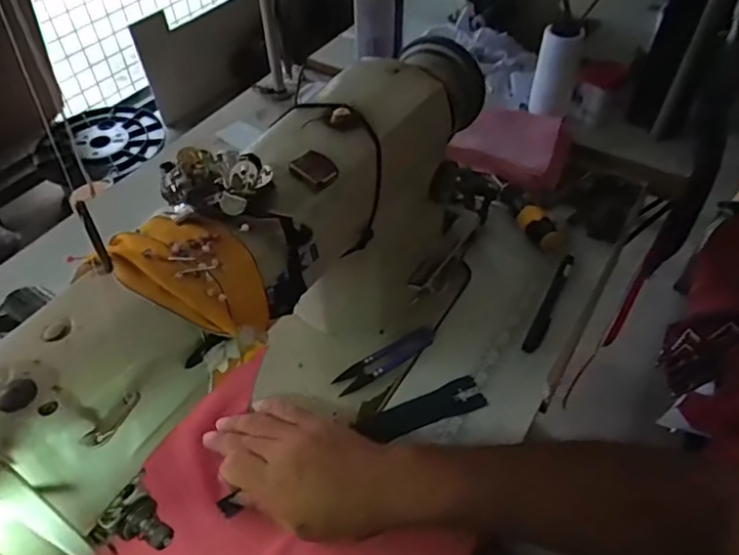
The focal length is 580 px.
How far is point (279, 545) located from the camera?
16.11 inches

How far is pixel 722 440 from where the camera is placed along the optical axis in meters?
0.76

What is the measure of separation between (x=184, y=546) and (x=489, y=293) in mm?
341

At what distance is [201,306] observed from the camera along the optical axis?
30.6 centimetres

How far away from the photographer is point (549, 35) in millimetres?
656

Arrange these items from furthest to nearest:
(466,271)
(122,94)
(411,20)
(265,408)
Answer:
(122,94) → (411,20) → (466,271) → (265,408)

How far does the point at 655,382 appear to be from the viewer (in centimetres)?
113.7

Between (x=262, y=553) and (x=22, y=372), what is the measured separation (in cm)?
22.1

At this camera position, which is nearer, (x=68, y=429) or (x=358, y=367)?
(x=68, y=429)

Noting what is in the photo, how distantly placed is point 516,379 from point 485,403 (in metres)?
0.04

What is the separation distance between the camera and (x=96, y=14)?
1700 mm

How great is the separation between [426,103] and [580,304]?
254 mm

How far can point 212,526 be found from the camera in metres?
0.43

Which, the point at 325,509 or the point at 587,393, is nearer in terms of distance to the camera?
the point at 325,509

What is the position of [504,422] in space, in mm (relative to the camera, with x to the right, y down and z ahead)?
(115, 124, 493)

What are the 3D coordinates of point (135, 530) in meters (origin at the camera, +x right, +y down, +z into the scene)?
(-0.127, 0.137, 0.314)

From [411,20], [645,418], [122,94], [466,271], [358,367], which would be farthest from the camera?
[122,94]

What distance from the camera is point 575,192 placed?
0.65 metres

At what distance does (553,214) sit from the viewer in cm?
63.4

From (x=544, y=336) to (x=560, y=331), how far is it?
0.02 meters

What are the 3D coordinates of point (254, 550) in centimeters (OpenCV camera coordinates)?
(-8.2, 19.4, 41.1)

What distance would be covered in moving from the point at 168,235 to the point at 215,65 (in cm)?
190.2
